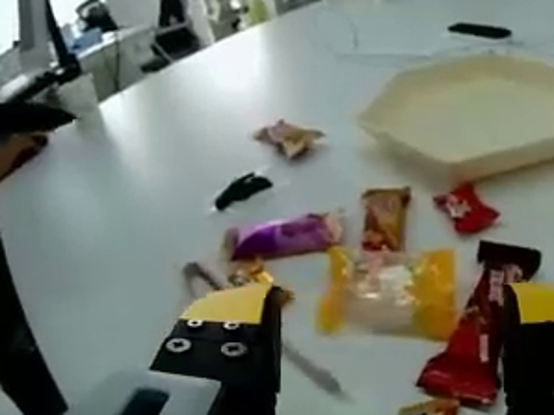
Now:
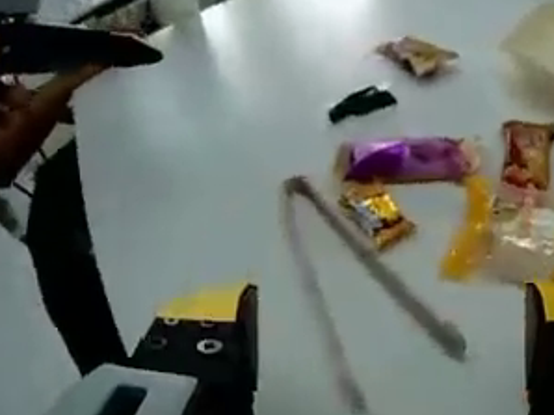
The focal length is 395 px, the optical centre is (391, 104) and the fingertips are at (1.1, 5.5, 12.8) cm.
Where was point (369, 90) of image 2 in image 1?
[247, 177]
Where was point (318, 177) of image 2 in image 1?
[210, 260]
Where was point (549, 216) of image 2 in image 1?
[399, 272]
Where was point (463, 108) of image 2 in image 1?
[329, 183]
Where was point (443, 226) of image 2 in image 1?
[314, 290]
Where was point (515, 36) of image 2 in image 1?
[368, 111]
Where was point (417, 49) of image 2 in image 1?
[287, 133]
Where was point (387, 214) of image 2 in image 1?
[267, 286]
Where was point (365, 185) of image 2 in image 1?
[249, 262]
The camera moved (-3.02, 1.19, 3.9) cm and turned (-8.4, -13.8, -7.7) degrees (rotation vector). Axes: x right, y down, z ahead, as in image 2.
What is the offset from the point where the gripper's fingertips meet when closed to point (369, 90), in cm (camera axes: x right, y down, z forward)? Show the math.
Same point in image 1: (247, 177)
Lens distortion: too large to triangulate
Depth ≈ 30.6 cm
Right of the camera = (x − centre x) × depth / focal length = (369 − 391) × 30.6 / 395 = -1.7 cm
Down from the camera = (y − centre y) × depth / focal length = (90 − 104) × 30.6 / 395 = -1.1 cm
From the fingertips = (right, down, depth) − fingertips = (-1.7, -1.1, 30.6) − (1.1, 5.5, 12.8) = (-2.8, -6.6, 17.8) cm
If I closed now, would that point be between the fingertips? no
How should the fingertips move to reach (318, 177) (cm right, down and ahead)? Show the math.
Same point in image 1: (210, 260)
Lens distortion: too large to triangulate
Depth ≈ 24.0 cm
Right of the camera ≈ -4.6 cm
Down from the camera ≈ 4.6 cm
From the fingertips = (right, down, depth) − fingertips = (-4.6, 4.6, 24.0) − (1.1, 5.5, 12.8) = (-5.7, -0.9, 11.2) cm
If I closed now, would that point be between the fingertips? no
